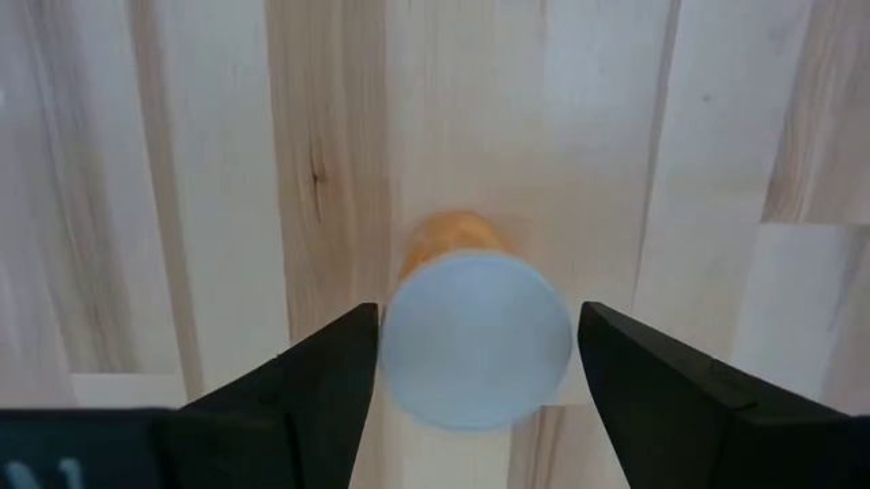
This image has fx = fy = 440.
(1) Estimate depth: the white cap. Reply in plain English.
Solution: The z-distance from the camera to the white cap is 0.10 m.
